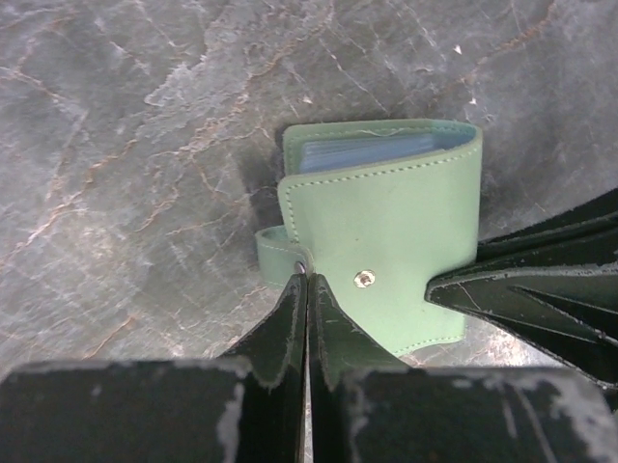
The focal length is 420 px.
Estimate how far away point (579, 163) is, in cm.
21.6
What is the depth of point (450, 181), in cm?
15.0
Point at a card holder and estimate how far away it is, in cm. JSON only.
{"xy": [379, 187], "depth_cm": 14.7}
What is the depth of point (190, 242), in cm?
17.1
